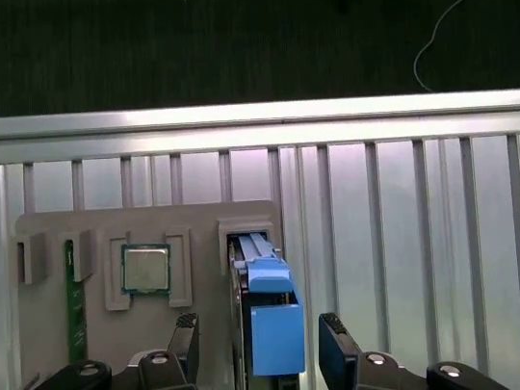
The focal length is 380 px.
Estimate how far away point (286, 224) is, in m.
0.307
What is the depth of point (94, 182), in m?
0.304
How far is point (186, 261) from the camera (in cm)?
28.7
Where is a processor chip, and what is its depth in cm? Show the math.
Position in the image: (145, 274)
Edges: (145, 245), (145, 293)
Apparent size = 293 - 245 = 48 px
True size ≈ 3.6 cm
Depth = focal length × true size / apparent size = 380 × 3.6 / 48 = 28.5 cm
